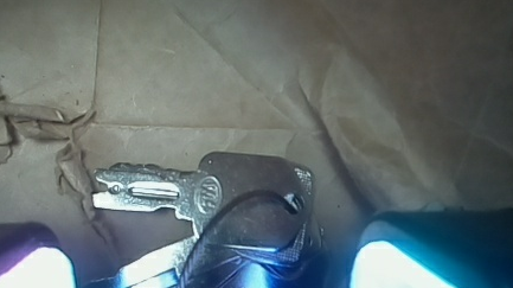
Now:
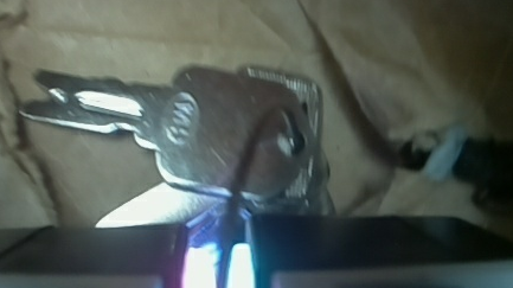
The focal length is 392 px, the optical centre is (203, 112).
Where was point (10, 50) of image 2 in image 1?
[84, 142]
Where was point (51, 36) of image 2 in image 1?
[114, 129]
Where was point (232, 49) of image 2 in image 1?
[252, 130]
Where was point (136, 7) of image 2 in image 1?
[177, 102]
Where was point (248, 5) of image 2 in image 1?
[264, 93]
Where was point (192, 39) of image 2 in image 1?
[220, 124]
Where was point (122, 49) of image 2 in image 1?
[167, 136]
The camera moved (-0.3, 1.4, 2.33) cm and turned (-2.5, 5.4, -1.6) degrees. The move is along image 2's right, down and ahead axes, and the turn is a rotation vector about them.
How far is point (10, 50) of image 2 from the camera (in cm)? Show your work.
In image 1: (84, 142)
Lens distortion: small
Without the rotation = (84, 142) rotated by (2.5, -5.4, 1.6) degrees = (42, 122)
Parallax in y = 122 - 50 = 72 px
Pixels from centre = 122 - 112 = 10 px
Depth = (focal length * move down - pixels from centre * move ahead) / parallax = (392 * 1.4 - 10 * 2.33) / 72 = (548.8 - 23.3) / 72 = 525.5 / 72 = 7.3 cm
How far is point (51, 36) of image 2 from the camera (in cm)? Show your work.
In image 1: (114, 129)
Lens distortion: small
Without the rotation = (114, 129) rotated by (2.5, -5.4, 1.6) degrees = (74, 109)
Parallax in y = 109 - 36 = 73 px
Pixels from centre = 109 - 112 = -3 px
Depth = (focal length * move down - pixels from centre * move ahead) / parallax = (392 * 1.4 - (-3) * 2.33) / 73 = (548.8 - (-6.99)) / 73 = 555.79 / 73 = 7.6 cm
